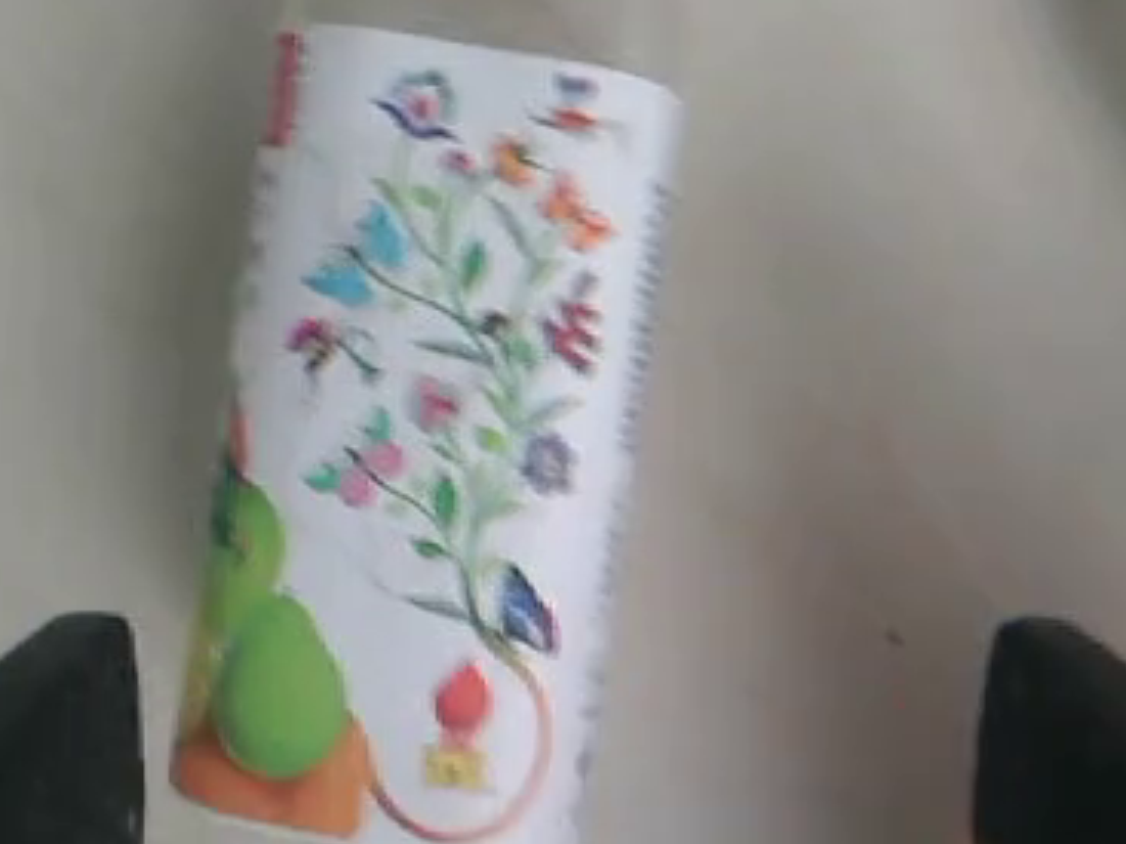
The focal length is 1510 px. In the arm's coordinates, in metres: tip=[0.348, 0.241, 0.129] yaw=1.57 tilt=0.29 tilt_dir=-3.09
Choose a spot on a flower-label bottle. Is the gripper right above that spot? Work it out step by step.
Flower-label bottle: at (437, 458)
Spot straight below the gripper: (550, 498)
Offset right in the picture ≈ -0.016 m
Offset up in the picture ≈ 0.005 m
Picture right, in the arm's axes = (cos(yaw), sin(yaw)) = (cos(1.57), sin(1.57)) = (0.001, 1.000)
Picture up, in the arm's axes = (-sin(yaw), cos(yaw)) = (-1.000, 0.001)
Move = offset right · picture right + offset up · picture up = -0.016 · (0.001, 1.000) + 0.005 · (-1.000, 0.001) = (-0.005, -0.016) m
Target = tip + move = (0.348, 0.241) + (-0.005, -0.016) = (0.343, 0.225) m
Length of the move = √((-0.005)² + (-0.016)²) = 0.017 m
Lined up (within 0.02 m)? 0.017 < 0.02, so yes
